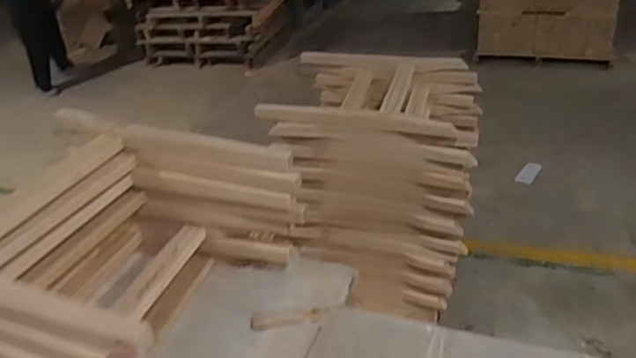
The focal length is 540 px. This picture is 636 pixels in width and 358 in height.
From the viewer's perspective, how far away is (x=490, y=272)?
2101 millimetres

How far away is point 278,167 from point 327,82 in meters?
1.082

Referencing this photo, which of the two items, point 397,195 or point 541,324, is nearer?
point 397,195

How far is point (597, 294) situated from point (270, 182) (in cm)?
161.5

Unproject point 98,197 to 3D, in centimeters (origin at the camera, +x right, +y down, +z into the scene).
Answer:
(-46.1, 4.0, 112.6)

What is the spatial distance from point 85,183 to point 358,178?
83.2cm

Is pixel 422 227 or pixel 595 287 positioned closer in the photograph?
pixel 422 227

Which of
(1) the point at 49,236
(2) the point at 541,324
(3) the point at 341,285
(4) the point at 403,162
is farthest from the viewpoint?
(2) the point at 541,324

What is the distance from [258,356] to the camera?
101.8 cm

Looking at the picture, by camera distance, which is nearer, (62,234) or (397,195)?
(62,234)

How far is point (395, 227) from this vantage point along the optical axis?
1.731m

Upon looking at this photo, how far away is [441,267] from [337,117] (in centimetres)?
62.2

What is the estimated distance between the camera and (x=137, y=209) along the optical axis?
1.203 meters

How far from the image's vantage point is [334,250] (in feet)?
6.286

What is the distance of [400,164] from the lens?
63.78 inches

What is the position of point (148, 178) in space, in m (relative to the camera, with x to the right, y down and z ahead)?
(-0.367, -0.001, 1.163)

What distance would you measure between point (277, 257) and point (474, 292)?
1.153m

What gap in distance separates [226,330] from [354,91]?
1.139 meters

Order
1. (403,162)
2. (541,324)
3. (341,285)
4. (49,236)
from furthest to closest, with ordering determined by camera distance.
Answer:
(541,324), (403,162), (341,285), (49,236)

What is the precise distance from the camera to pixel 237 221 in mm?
1150

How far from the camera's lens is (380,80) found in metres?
2.009

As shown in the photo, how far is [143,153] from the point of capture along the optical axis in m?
1.139

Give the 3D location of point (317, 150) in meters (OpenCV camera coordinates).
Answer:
(-0.001, -0.088, 1.660)
